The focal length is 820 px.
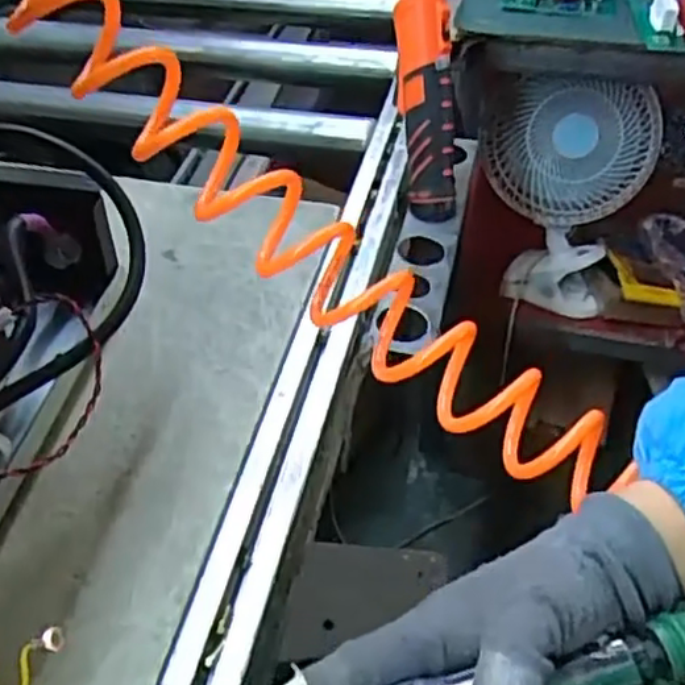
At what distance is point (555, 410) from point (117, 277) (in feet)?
2.611

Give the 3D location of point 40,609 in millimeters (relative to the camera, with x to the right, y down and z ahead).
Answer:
(-167, 146, 451)

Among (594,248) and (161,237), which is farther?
(594,248)

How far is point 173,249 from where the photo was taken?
649 millimetres

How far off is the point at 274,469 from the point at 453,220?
0.976ft

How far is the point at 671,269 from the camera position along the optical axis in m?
1.081

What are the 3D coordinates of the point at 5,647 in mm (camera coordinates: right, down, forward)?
(-178, 161, 432)

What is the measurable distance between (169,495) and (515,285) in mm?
739

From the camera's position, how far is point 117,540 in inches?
18.86

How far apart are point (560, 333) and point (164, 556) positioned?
0.797m

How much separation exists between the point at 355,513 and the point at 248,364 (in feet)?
2.557

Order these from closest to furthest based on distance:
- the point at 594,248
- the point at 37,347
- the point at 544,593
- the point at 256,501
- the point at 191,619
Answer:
the point at 544,593 → the point at 191,619 → the point at 256,501 → the point at 37,347 → the point at 594,248

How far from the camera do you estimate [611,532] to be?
1.190ft

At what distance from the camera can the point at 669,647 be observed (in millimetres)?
347

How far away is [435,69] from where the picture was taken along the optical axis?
2.218ft

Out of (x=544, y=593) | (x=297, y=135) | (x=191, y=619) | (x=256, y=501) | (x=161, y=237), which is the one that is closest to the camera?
(x=544, y=593)

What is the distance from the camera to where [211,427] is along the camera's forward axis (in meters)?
0.531

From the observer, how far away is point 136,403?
1.779 ft

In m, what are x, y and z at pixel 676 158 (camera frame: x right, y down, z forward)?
(0.516, -0.286, 1.276)

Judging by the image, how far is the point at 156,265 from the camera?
0.635 meters

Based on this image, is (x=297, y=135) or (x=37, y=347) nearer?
(x=37, y=347)

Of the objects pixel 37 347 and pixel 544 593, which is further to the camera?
pixel 37 347

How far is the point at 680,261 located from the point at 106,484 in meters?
0.848
